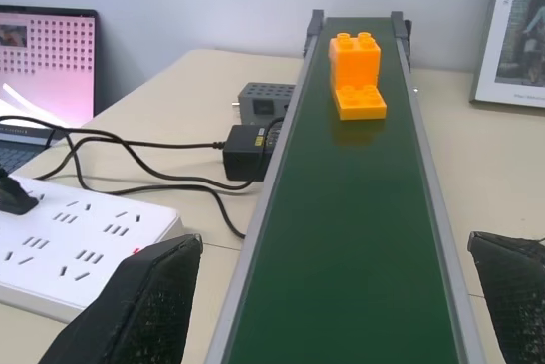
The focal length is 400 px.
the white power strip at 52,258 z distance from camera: 24.4 centimeters
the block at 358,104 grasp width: 3.7 centimeters
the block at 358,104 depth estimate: 29.5 centimeters
